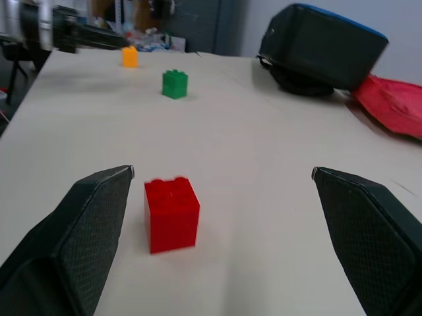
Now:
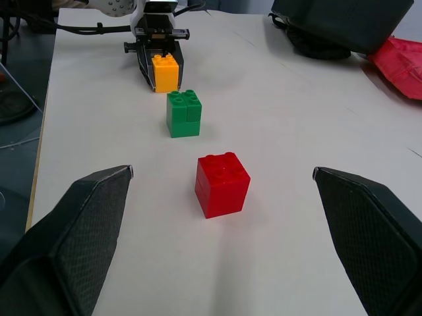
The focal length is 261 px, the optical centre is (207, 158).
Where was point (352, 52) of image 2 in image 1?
[335, 89]
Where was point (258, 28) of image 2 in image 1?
[245, 68]
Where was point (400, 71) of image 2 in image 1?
[382, 106]
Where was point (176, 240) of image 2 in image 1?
[109, 279]
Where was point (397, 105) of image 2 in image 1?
[382, 139]
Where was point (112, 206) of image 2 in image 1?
on the gripper
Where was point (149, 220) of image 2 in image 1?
hidden
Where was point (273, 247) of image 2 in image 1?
[225, 291]
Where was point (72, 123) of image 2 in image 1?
[31, 149]
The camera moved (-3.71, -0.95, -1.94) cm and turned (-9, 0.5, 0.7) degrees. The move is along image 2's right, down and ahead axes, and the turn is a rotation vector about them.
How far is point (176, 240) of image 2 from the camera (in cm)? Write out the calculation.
Same point in image 1: (109, 279)
Lens distortion: small
Without the rotation = (109, 279) rotated by (9, -0.5, -0.7) degrees = (113, 234)
Shift in x = 113 - 176 = -63 px
Pixels from centre = 113 - 207 = -94 px
Depth = (focal length * move right - pixels from centre * move ahead) / shift = (261 * (-3.71) - (-94) * (-1.94)) / (-63) = (-968.31 - 182.36) / (-63) = -1150.67 / (-63) = 18.3 cm
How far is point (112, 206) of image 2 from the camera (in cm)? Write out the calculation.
Same point in image 1: it moves with the camera, so can't triangulate
Estimated depth ≈ 8.2 cm
